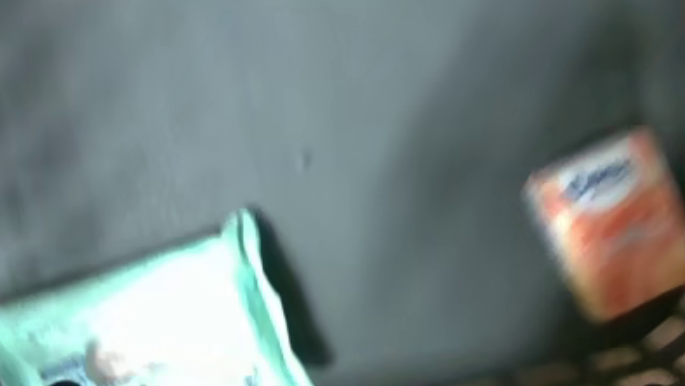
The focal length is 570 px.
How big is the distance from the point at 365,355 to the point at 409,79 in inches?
5.17

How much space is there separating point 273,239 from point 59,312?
95 mm

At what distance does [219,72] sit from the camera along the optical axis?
255 mm

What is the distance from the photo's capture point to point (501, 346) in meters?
0.269

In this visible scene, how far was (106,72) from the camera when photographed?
251 mm

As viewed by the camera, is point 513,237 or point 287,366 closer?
point 287,366

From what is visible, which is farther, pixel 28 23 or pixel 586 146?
pixel 586 146

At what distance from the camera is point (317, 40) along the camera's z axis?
0.257 meters

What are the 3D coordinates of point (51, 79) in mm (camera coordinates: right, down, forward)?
(-126, -49, 249)

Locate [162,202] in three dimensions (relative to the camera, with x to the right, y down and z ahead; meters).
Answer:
(-0.081, 0.005, 0.257)

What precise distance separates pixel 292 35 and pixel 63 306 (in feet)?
0.502

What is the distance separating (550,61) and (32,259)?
254mm

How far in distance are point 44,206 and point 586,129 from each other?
25.2 cm

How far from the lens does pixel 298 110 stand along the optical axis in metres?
0.259

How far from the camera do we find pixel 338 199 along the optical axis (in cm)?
26.2

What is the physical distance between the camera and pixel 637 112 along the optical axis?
0.877ft

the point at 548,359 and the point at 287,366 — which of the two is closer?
the point at 287,366

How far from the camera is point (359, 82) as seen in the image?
260 millimetres

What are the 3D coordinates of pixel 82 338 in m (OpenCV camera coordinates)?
(-0.108, 0.061, 0.235)

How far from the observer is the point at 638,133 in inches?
10.07

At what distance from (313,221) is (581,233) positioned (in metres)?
0.122
